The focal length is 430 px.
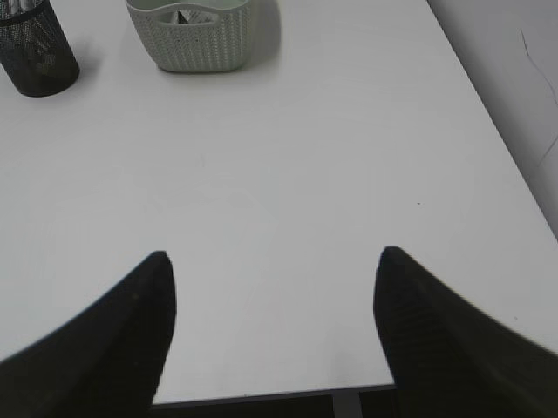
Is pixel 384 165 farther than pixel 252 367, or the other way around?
pixel 384 165

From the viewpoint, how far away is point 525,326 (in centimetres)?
32.9

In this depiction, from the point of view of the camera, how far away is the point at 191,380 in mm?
311

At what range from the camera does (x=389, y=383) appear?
30.8 centimetres

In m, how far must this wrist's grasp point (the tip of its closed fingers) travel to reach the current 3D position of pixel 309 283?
0.239

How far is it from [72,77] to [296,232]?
346 mm

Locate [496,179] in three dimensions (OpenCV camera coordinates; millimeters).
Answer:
(208, -13, 417)

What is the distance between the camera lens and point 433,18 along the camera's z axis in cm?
59.0

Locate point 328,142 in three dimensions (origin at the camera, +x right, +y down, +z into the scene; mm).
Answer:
(50, -54, 452)

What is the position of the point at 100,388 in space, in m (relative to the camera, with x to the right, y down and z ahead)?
(-0.031, 0.034, 0.074)

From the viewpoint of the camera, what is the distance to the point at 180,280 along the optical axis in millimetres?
359

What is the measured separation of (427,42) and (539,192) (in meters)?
0.235

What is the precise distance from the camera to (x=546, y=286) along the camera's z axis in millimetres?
349

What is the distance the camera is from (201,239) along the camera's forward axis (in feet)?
1.256

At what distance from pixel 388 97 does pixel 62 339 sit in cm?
46.6

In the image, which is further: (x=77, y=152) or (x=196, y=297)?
(x=77, y=152)

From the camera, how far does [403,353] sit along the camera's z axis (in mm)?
101

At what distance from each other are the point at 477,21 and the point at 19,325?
0.596 m

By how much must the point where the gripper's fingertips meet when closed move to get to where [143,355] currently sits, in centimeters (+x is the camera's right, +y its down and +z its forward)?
(-2.9, 1.1, -2.5)

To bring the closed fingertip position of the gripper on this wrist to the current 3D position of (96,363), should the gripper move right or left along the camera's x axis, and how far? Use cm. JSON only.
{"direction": "left", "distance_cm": 3.0}

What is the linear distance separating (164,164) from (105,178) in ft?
0.190

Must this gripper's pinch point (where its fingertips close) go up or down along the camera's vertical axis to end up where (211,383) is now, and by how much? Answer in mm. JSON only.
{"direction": "down", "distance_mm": 112}

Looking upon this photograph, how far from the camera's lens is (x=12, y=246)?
1.258 feet

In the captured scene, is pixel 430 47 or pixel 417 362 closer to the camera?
pixel 417 362

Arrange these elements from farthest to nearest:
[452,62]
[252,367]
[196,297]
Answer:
[452,62]
[196,297]
[252,367]

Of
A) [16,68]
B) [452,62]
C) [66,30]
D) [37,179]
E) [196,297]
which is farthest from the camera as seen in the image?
[66,30]

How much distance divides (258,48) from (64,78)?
0.780 feet
